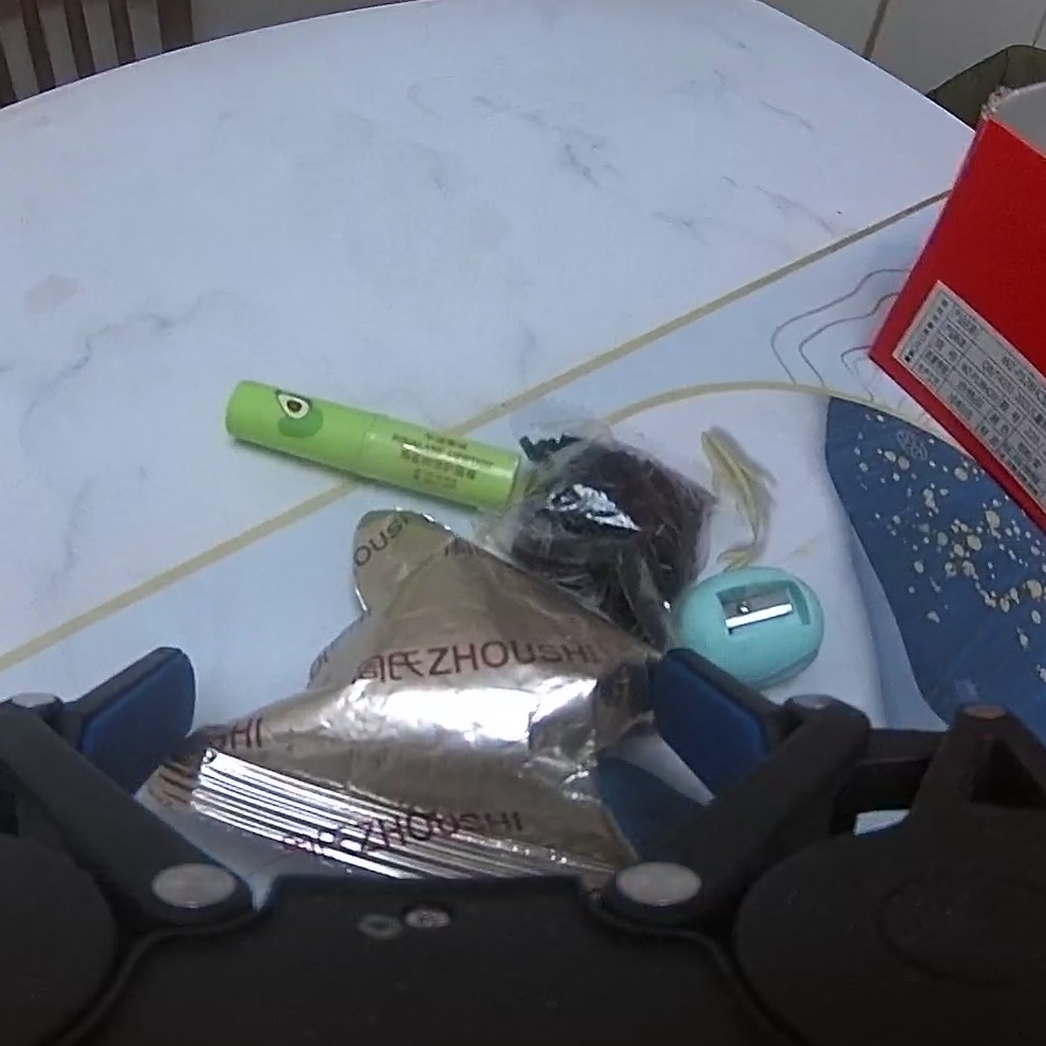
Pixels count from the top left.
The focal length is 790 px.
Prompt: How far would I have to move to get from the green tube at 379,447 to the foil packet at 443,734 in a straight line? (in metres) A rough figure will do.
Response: 0.09

